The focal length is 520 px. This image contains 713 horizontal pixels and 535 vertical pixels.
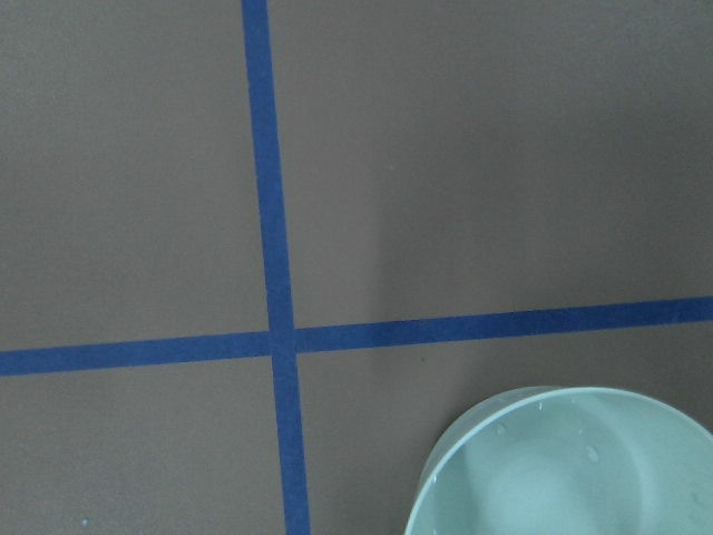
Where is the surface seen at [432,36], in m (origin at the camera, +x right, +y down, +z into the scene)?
(0.030, -0.092, 0.204)

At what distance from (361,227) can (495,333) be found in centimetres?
6.9

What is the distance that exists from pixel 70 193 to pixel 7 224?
2.9cm

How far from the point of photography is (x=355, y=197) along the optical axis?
0.207m

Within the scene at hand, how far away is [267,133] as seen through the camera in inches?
8.06

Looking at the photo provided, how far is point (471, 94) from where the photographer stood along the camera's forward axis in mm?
205

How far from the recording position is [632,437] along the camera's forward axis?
20.4 cm

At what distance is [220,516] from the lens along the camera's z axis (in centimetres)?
21.3

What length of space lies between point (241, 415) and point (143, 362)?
45 millimetres

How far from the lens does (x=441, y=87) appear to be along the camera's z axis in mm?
205

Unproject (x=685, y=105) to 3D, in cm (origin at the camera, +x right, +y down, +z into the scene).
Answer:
(13.2, -6.6, 20.6)

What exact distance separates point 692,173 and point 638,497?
13.4 cm

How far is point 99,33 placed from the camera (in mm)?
202

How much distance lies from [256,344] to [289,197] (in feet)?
0.199

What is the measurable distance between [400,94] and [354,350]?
10.4 cm

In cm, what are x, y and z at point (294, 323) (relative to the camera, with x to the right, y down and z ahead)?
(-2.5, 2.2, 20.9)

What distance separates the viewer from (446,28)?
204 mm

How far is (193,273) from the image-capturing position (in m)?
0.208
